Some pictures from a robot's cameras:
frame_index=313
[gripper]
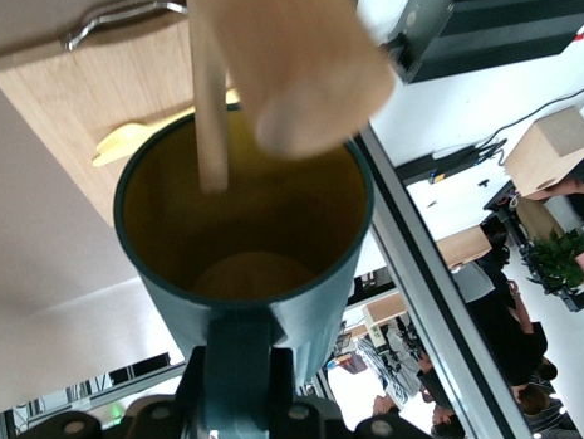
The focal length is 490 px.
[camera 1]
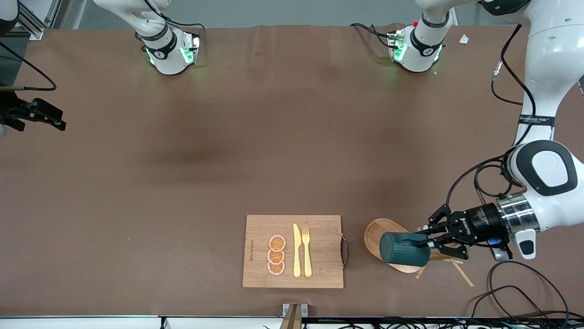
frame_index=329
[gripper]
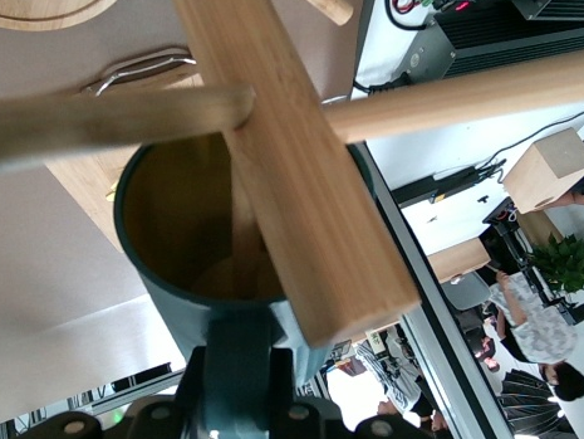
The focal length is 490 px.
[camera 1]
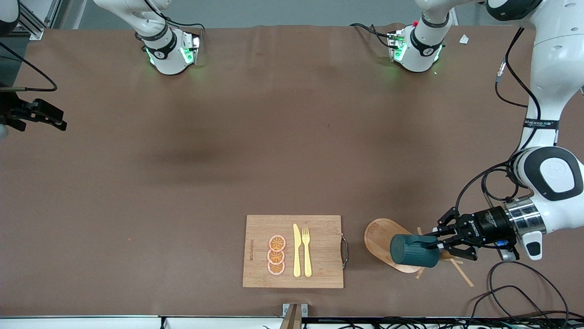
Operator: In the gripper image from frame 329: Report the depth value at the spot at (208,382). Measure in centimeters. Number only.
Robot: 12.5
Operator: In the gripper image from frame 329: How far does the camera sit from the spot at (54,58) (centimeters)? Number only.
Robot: 36.5
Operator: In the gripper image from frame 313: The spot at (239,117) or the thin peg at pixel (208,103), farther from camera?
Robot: spot at (239,117)
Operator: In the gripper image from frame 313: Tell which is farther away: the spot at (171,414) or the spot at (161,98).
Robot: spot at (161,98)
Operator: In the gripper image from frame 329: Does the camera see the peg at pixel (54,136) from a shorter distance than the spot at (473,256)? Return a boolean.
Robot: True
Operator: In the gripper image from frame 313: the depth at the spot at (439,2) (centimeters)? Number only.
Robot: 48.8
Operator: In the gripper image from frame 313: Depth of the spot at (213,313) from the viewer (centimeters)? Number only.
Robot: 13.3
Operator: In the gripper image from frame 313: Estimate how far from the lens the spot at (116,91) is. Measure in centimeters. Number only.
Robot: 44.2
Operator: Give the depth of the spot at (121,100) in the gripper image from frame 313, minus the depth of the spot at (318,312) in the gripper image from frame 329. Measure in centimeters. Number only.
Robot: 36.3
